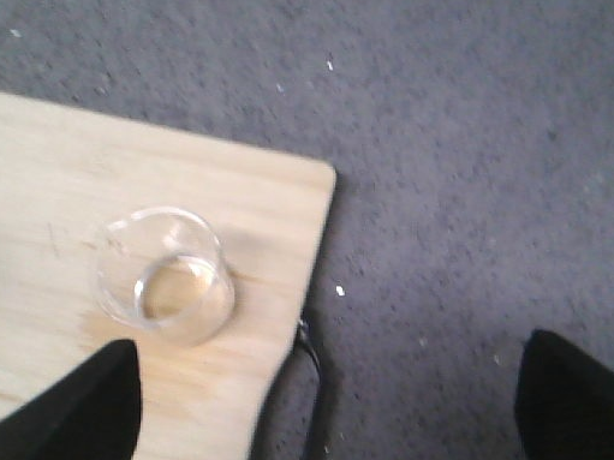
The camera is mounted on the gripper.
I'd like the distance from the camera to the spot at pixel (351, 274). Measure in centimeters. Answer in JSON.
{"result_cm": 30.4}

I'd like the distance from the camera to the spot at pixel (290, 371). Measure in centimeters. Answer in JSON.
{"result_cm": 28.5}

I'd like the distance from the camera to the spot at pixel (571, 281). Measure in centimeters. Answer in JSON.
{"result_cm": 30.2}

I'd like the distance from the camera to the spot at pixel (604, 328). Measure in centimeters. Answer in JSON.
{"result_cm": 29.4}

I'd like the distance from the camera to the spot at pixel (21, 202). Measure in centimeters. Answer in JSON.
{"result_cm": 29.8}

